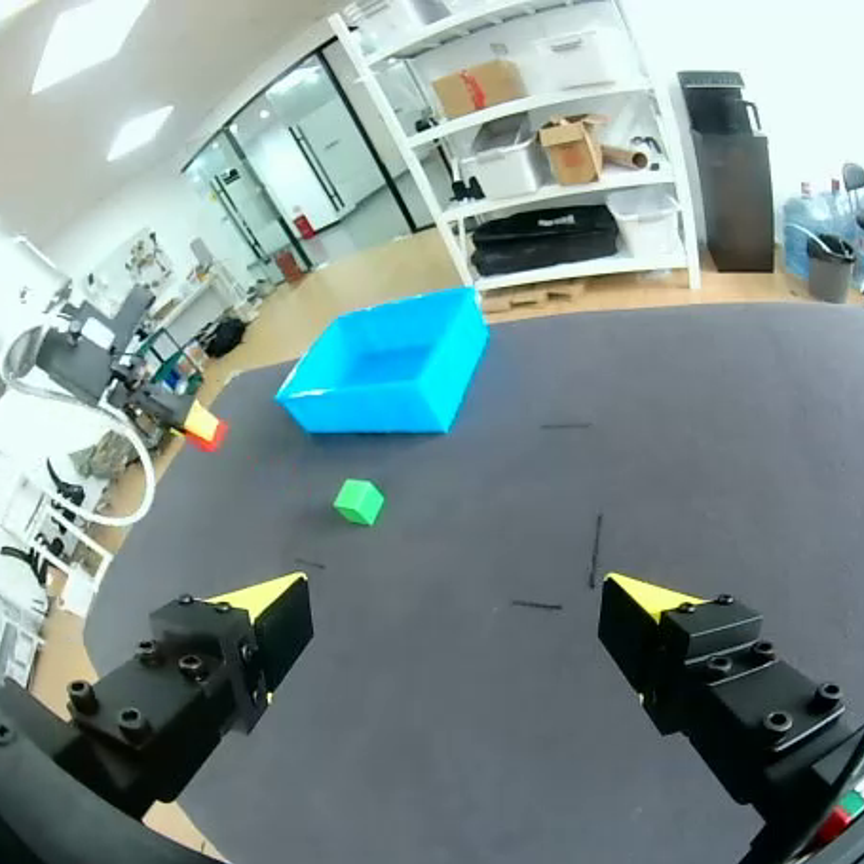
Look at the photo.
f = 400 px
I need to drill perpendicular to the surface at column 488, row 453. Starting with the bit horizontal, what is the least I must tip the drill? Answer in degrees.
90
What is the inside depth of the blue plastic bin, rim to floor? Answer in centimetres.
7.1
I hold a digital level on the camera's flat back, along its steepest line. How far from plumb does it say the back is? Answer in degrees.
39
